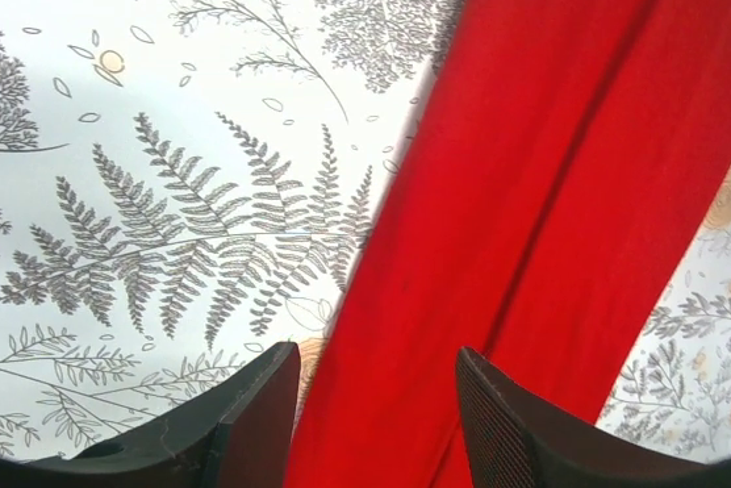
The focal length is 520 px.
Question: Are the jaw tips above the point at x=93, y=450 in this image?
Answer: yes

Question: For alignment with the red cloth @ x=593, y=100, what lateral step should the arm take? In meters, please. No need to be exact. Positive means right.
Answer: 0.11

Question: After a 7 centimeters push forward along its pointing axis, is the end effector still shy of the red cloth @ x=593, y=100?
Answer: yes

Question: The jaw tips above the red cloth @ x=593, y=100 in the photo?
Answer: no

